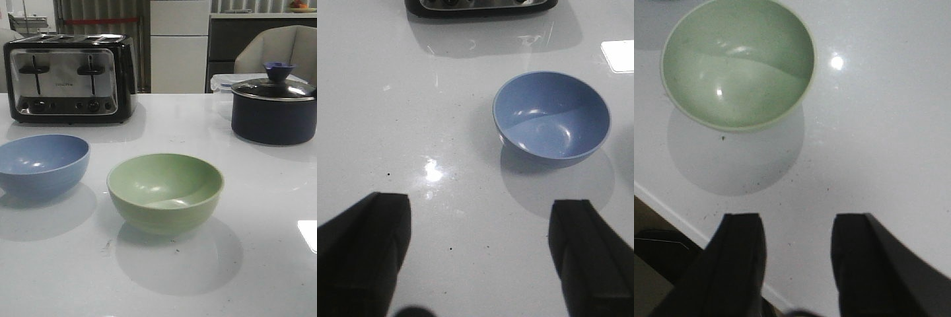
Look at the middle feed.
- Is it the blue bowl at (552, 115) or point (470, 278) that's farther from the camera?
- The blue bowl at (552, 115)
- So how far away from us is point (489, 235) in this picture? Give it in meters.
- 0.34 m
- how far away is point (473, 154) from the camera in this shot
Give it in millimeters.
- 400 mm
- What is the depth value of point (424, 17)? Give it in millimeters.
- 546 mm
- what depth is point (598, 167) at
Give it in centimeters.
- 39 cm
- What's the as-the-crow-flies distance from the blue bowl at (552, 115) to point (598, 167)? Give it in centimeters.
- 9 cm
